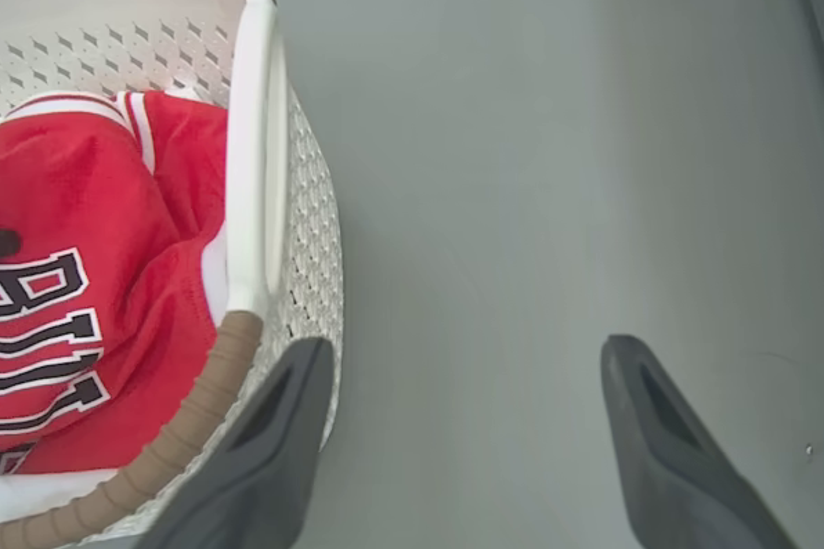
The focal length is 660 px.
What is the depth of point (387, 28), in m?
0.389
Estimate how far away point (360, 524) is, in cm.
30.8
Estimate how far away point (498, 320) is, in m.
0.328
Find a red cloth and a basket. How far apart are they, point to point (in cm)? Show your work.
Red cloth: pixel (32, 364), depth ≈ 23.9 cm
Basket: pixel (100, 0), depth ≈ 27.1 cm
Difference across the image ≈ 15.1 cm
Depth difference = 27.1 − 23.9 = 3.2 cm
Distance = √(difference across the image² + depth difference²) = √(15.1² + 3.2²) = 15.4 cm
